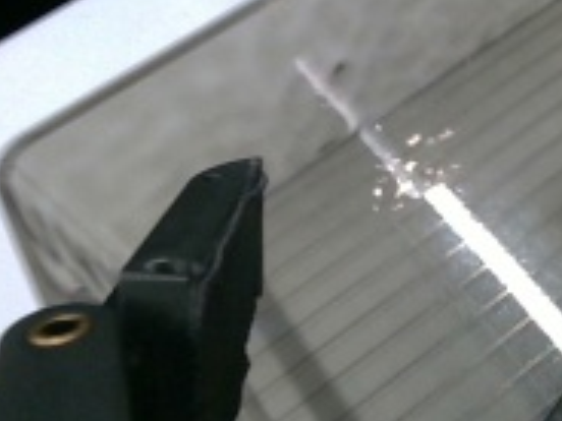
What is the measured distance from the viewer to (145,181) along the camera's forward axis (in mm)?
203

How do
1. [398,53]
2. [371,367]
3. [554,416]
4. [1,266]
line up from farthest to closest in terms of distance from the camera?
[1,266] → [398,53] → [371,367] → [554,416]

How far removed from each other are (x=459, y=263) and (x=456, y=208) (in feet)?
0.064

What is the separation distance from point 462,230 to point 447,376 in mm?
47

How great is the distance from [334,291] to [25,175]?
0.095m

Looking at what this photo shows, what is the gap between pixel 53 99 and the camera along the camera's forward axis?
289mm

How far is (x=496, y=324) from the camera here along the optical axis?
7.55 inches

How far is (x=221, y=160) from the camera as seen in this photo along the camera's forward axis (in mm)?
214

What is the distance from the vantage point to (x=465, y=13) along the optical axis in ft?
0.734

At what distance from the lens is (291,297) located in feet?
0.705

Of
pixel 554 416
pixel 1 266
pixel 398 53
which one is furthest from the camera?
pixel 1 266

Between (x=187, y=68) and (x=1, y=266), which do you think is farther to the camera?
(x=1, y=266)

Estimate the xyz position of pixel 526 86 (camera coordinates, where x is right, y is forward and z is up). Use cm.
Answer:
(8.8, 22.7, 4.4)

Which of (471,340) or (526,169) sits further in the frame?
(526,169)

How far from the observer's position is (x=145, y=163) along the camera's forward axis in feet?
0.650

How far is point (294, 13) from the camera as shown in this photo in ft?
0.613

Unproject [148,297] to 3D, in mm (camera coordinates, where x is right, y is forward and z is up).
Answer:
(-13, 72, -9)

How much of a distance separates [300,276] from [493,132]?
8.2 centimetres

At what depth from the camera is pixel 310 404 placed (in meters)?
0.197

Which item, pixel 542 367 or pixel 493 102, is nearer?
pixel 542 367

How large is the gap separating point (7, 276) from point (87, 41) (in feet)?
0.364

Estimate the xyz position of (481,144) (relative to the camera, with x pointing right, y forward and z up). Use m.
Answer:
(0.069, 0.221, 0.023)

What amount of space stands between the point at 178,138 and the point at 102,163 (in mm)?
23
